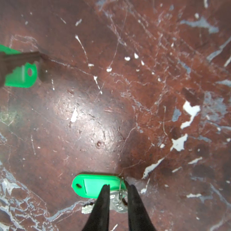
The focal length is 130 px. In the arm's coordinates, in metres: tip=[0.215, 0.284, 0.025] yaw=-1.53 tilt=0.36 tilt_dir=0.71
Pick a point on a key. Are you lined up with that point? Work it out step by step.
Key: pixel (118, 203)
Spot straight below the gripper: (119, 177)
Error right in the picture ≈ -0.001 m
Error up in the picture ≈ -0.022 m
Picture right, in the arm's axes = (cos(yaw), sin(yaw)) = (cos(-1.53), sin(-1.53)) = (0.041, -0.999)
Picture up, in the arm's axes = (-sin(yaw), cos(yaw)) = (0.999, 0.041)
Move = error right × picture right + error up × picture up = -0.001 × (0.041, -0.999) + (-0.022) × (0.999, 0.041) = (-0.022, 0.000) m
New position = tip + move = (0.215, 0.284) + (-0.022, 0.000) = (0.193, 0.284) m
Length of the move = √((-0.022)² + 0.000²) = 0.022 m
Lined up (within 0.02 m)? 0.022 ≥ 0.02, so no
